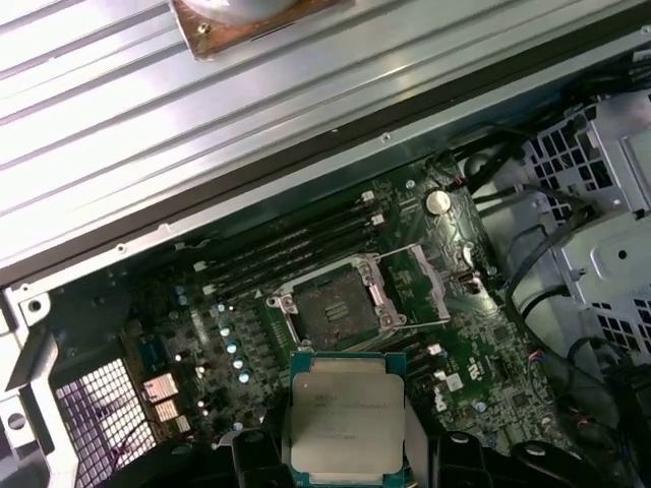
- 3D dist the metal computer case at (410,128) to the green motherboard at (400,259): 16.5cm
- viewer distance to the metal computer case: 19.3cm
